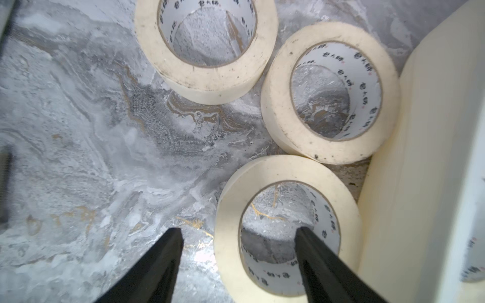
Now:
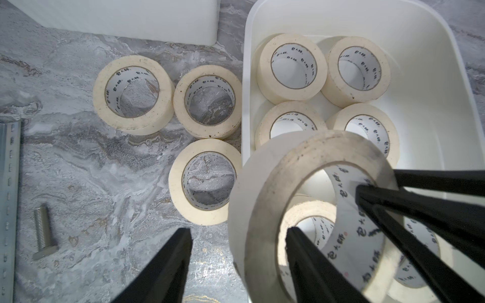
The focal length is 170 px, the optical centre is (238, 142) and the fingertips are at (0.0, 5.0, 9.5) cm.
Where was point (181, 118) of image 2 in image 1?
[276, 102]
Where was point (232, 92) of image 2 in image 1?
[374, 91]
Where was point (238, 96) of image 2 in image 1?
[389, 104]
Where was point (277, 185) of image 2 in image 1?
out of view
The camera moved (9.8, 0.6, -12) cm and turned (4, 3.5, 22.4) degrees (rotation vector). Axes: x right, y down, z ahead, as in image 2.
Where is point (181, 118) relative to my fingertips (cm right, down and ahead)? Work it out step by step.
In image 1: (276, 102)
Lens distortion: small
With the camera's turn undone = (276, 102) rotated by (-4, -3.5, -22.4) degrees = (250, 105)
Shift in x = 250 - 181 = 69 px
Pixels from centre = 250 - 238 = 12 px
Depth = (focal length × move right - pixels from centre × move ahead) / shift = (170 × 9.8 - 12 × (-12)) / 69 = (1666 - (-144)) / 69 = 1810 / 69 = 26.2 cm
Right of the camera ≈ -8.8 cm
Down from the camera ≈ -3.5 cm
Offset = (right, down, depth) - fingertips = (-8.8, -3.5, 26.2) - (0.0, 5.0, 9.5) = (-8.8, -8.5, 16.7) cm
Would closing now pinch that exact spot? no
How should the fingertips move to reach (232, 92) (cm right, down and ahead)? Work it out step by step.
In image 1: (374, 91)
Lens distortion: small
With the camera's turn undone = (374, 91) rotated by (-4, -3.5, -22.4) degrees = (330, 63)
Shift in x = 330 - 232 = 98 px
Pixels from centre = 330 - 238 = 92 px
Depth = (focal length × move right - pixels from centre × move ahead) / shift = (170 × 9.8 - 92 × (-12)) / 98 = (1666 - (-1104)) / 98 = 2770 / 98 = 28.3 cm
Right of the camera ≈ -1.1 cm
Down from the camera ≈ -7.8 cm
Offset = (right, down, depth) - fingertips = (-1.1, -7.8, 28.3) - (0.0, 5.0, 9.5) = (-1.1, -12.8, 18.8) cm
Would closing now pinch that exact spot? no
